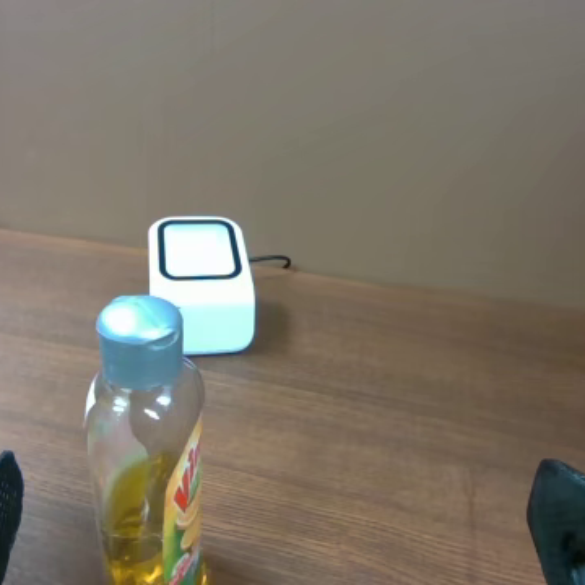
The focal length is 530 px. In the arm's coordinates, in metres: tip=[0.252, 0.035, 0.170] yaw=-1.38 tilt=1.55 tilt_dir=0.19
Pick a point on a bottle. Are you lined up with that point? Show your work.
Bottle: at (145, 413)
Going straight down, the gripper lands: below the picture
Gap right in the picture ≈ -0.045 m
Gap up in the picture ≈ 0.084 m
Picture right, in the arm's axes = (cos(yaw), sin(yaw)) = (cos(-1.38), sin(-1.38)) = (0.190, -0.982)
Picture up, in the arm's axes = (-sin(yaw), cos(yaw)) = (0.982, 0.190)
Move = gap right × picture right + gap up × picture up = -0.045 × (0.190, -0.982) + 0.084 × (0.982, 0.190) = (0.074, 0.060) m
Goal = tip + move = (0.252, 0.035) + (0.074, 0.060) = (0.326, 0.095) m
Distance to move = √(0.074² + 0.060²) = 0.095 m
Lined up (within 0.02 m)? 0.095 ≥ 0.02, so no
